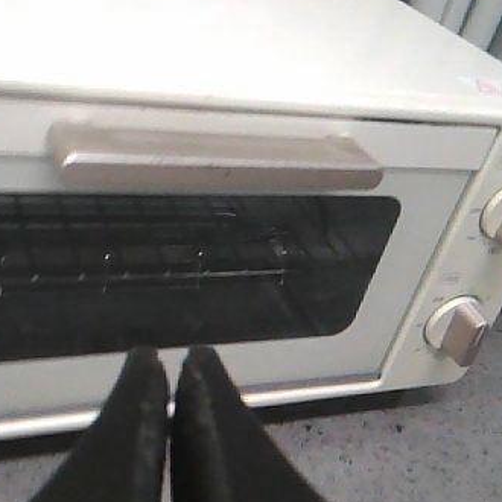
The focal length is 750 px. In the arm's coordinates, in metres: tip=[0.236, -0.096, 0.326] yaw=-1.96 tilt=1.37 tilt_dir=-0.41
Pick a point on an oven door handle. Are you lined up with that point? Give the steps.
Oven door handle: pixel (212, 154)
Where the gripper would land, going straight down: below the image
Offset right in the image ≈ 0.021 m
Offset up in the image ≈ 0.160 m
Image right, in the arm's axes = (cos(yaw), sin(yaw)) = (cos(-1.96), sin(-1.96)) = (-0.379, -0.925)
Image up, in the arm's axes = (-sin(yaw), cos(yaw)) = (0.925, -0.379)
Move = offset right × image right + offset up × image up = 0.021 × (-0.379, -0.925) + 0.160 × (0.925, -0.379) = (0.140, -0.080) m
Goal = tip + move = (0.236, -0.096) + (0.140, -0.080) = (0.376, -0.176) m
Length of the move = √(0.140² + (-0.080)²) = 0.161 m
Lined up (within 0.02 m)? 0.161 ≥ 0.02, so no
